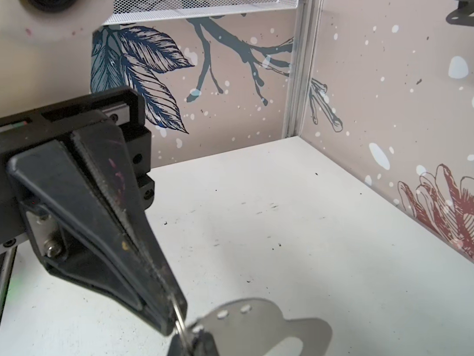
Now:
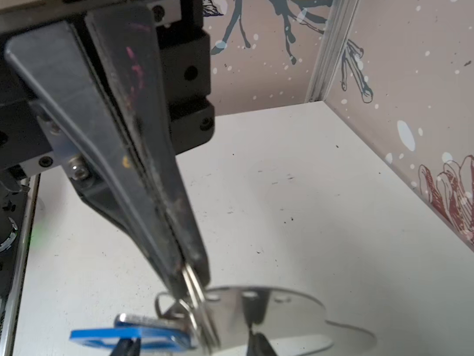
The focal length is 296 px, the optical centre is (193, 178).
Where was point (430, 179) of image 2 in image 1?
[410, 194]
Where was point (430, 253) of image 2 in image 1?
[424, 264]
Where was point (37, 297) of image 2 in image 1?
[10, 354]
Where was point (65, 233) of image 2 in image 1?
[44, 283]
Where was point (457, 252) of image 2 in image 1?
[450, 261]
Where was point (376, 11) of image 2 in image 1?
[331, 51]
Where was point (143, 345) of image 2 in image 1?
moved
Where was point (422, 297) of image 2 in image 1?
[423, 310]
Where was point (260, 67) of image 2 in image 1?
[235, 110]
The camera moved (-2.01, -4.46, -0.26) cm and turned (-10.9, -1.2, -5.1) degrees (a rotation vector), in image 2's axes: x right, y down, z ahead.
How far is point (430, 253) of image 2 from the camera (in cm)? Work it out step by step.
In image 1: (424, 264)
Lens distortion: small, but non-square pixels can throw off triangulation
Depth by eye: about 48.1 cm
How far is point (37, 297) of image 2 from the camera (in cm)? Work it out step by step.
In image 1: (10, 354)
Lens distortion: small, but non-square pixels can throw off triangulation
Depth by eye: about 42.7 cm
